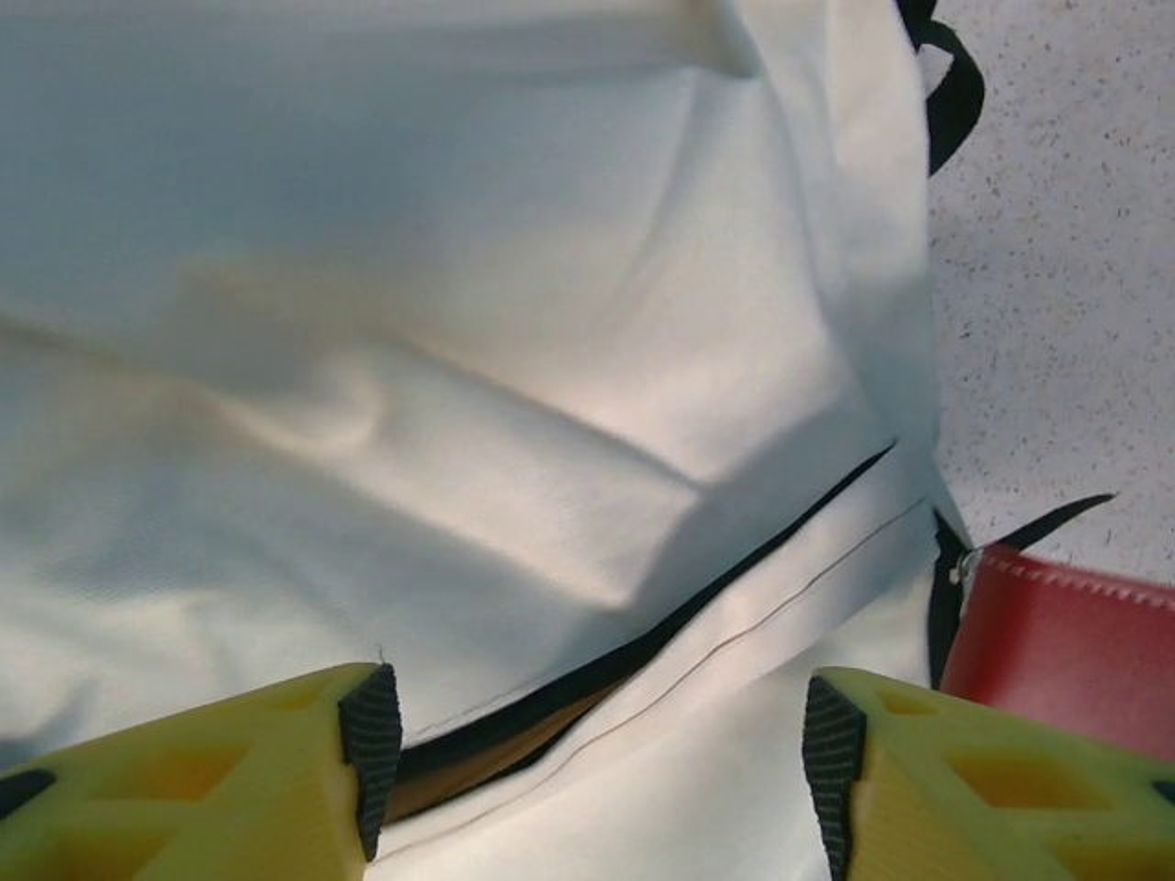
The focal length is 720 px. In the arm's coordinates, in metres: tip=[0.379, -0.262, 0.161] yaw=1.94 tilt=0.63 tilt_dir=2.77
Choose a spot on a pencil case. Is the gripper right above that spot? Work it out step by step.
Pencil case: at (1065, 643)
Where the gripper would land: (392, 537)
Offset right in the picture ~ 0.121 m
Offset up in the picture ~ -0.011 m
Picture right, in the arm's axes = (cos(yaw), sin(yaw)) = (cos(1.94), sin(1.94)) = (-0.361, 0.933)
Picture up, in the arm's axes = (-sin(yaw), cos(yaw)) = (-0.933, -0.361)
Move = offset right * picture right + offset up * picture up = 0.121 * (-0.361, 0.933) + (-0.011) * (-0.933, -0.361) = (-0.033, 0.117) m
Target = tip + move = (0.379, -0.262) + (-0.033, 0.117) = (0.346, -0.145) m
Length of the move = sqrt((-0.033)**2 + 0.117**2) = 0.122 m
Lined up (within 0.02 m)? 0.122 >= 0.02, so no
